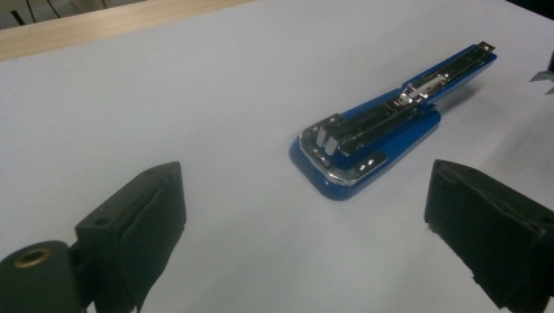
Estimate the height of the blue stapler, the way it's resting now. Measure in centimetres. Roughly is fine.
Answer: 4 cm
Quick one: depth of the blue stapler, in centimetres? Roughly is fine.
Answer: 19 cm
